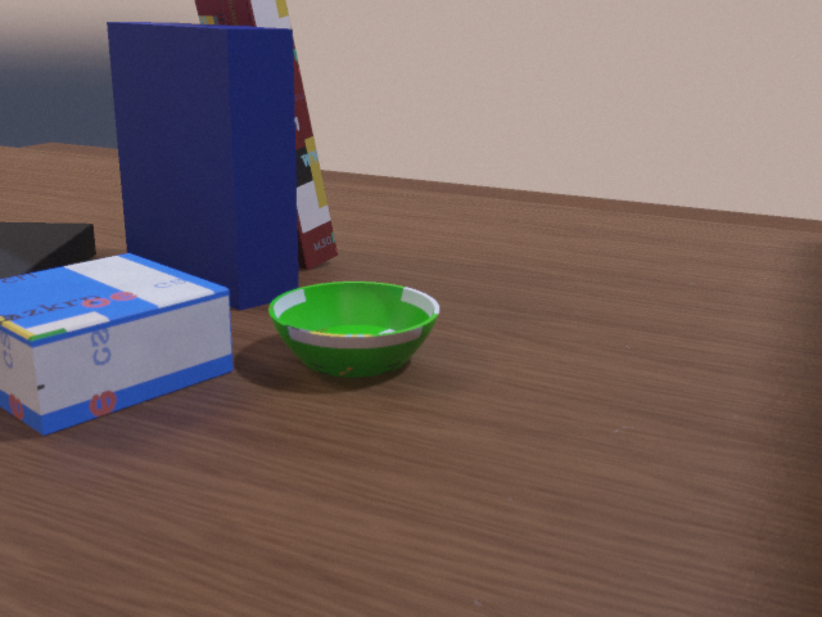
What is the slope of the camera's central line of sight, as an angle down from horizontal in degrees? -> 19°.
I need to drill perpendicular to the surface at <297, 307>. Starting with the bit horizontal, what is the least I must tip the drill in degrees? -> 26°.
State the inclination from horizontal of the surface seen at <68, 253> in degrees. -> 90°.
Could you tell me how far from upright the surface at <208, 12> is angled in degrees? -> 13°.
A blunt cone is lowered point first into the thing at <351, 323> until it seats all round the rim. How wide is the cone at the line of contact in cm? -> 6.2 cm.
